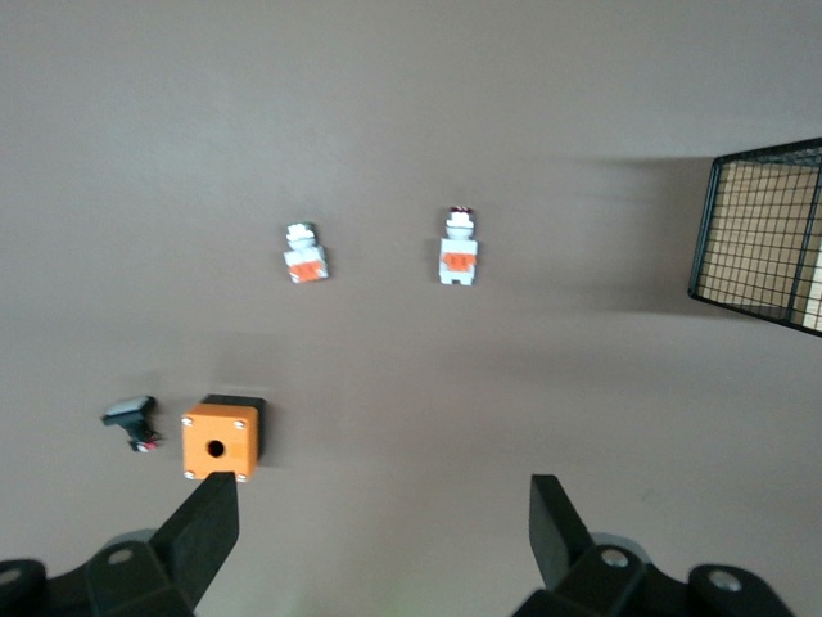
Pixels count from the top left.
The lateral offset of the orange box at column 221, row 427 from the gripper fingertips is 20.6 cm left.
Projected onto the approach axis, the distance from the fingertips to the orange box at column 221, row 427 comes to 38.1 cm.
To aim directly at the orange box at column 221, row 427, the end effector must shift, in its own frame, down.
